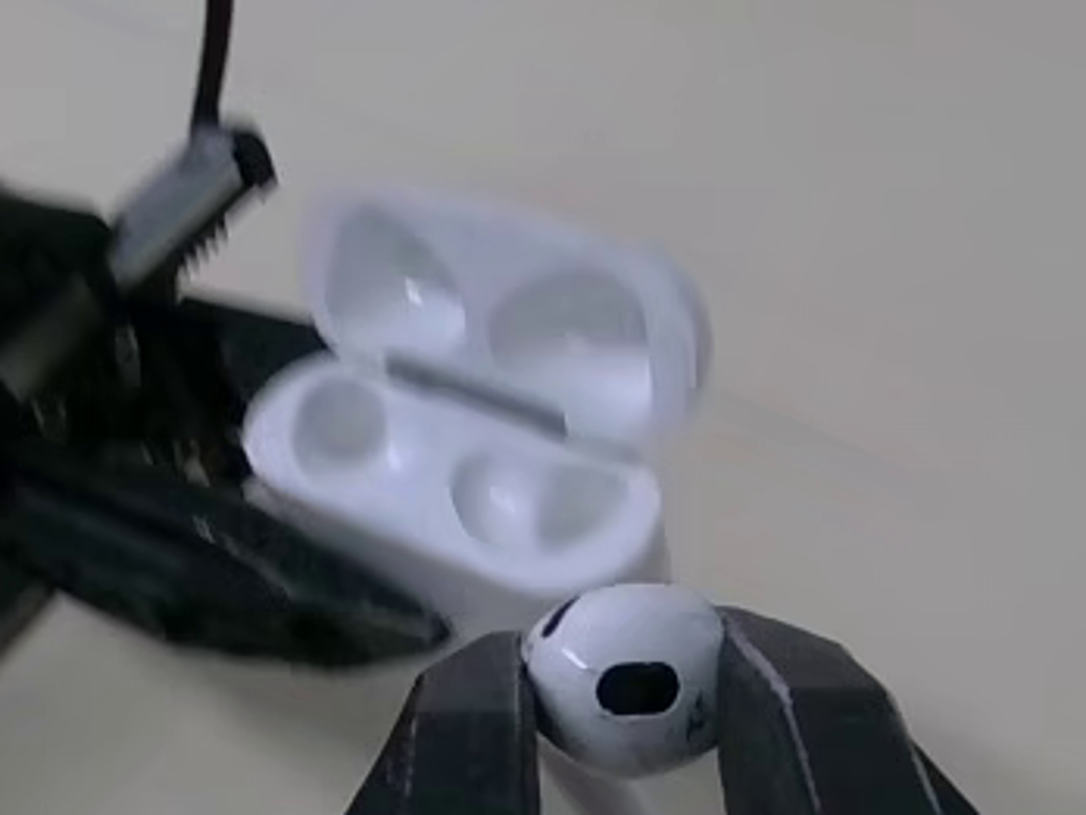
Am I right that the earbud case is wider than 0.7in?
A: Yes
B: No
A: Yes
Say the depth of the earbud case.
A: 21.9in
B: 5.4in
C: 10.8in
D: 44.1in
B: 5.4in
